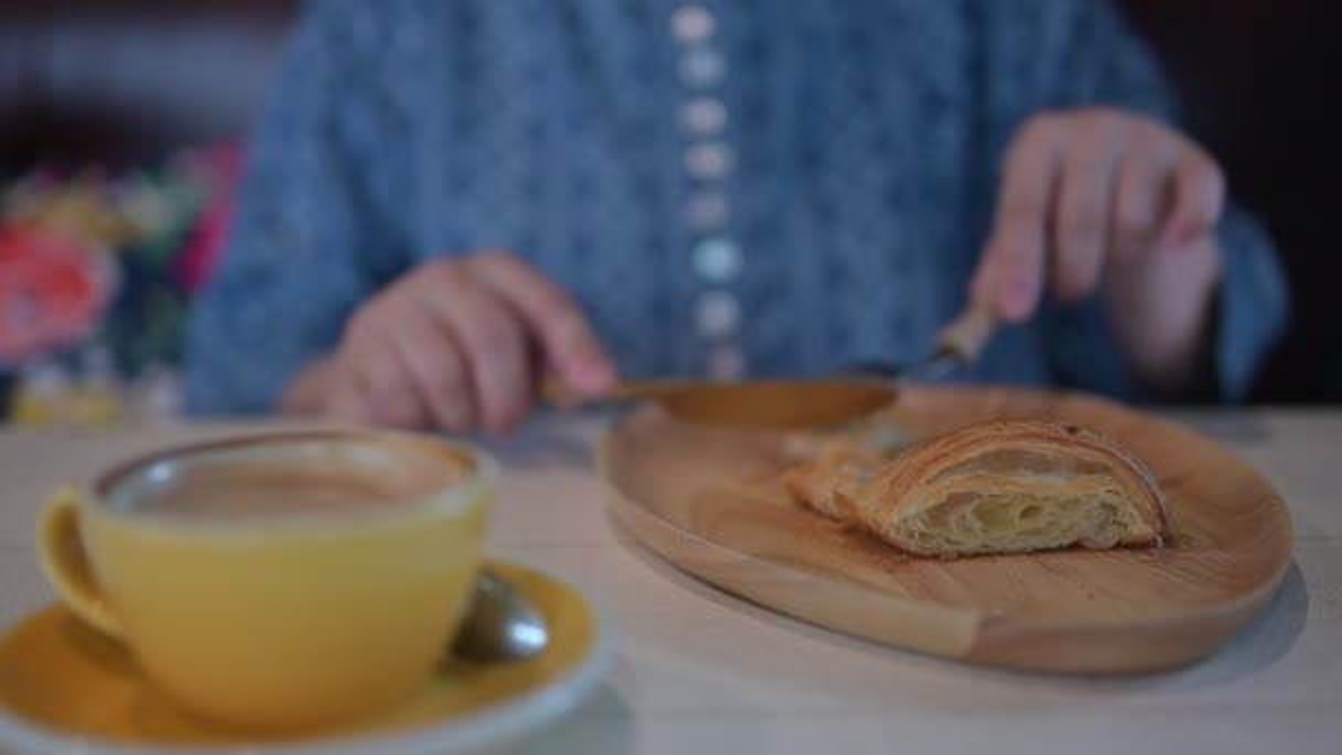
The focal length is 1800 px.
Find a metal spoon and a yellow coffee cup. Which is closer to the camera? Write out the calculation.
Metal spoon: at (499, 623), depth ≈ 55.1 cm
Yellow coffee cup: at (279, 568), depth ≈ 48.5 cm
Comparison: 48.5 < 55.1
Answer: yellow coffee cup
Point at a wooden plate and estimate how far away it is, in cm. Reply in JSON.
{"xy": [965, 594], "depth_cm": 61.1}
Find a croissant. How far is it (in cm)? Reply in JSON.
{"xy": [996, 491], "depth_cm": 64.3}
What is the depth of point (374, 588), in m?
0.49
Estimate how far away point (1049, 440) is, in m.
0.65
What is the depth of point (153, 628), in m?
0.50
